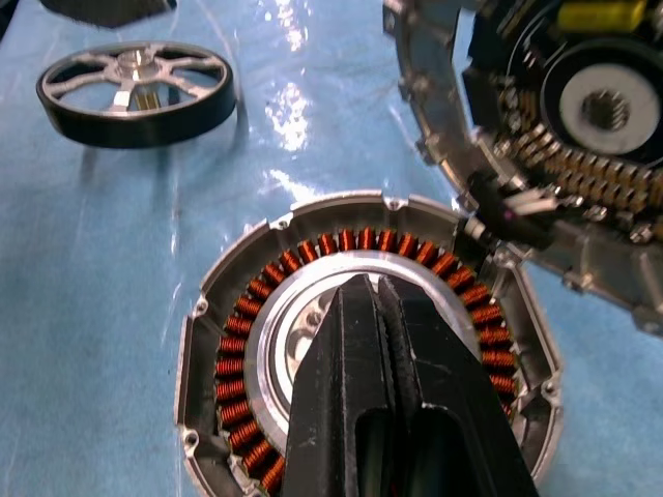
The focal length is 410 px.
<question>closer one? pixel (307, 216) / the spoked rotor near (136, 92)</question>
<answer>pixel (307, 216)</answer>
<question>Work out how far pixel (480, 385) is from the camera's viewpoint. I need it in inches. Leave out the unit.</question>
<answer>2.5</answer>
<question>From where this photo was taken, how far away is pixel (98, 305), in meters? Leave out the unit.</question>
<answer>0.160</answer>
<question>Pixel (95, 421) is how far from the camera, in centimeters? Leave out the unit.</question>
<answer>13.6</answer>
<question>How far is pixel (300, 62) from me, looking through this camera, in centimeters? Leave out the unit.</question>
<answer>21.7</answer>
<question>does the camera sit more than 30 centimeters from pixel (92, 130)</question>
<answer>no</answer>
